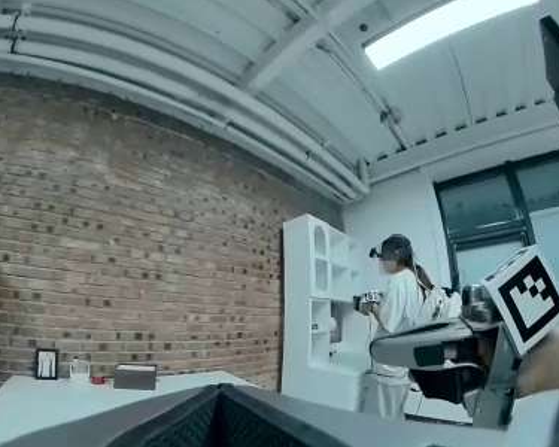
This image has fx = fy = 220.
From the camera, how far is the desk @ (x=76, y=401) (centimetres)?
41.8 centimetres.
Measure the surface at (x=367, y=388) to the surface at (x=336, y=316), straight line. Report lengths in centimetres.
107.4 centimetres.
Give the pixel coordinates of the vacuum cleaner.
Not visible.
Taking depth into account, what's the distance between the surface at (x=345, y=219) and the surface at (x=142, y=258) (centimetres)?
249.9 centimetres.
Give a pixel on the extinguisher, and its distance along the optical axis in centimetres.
Not in the image.
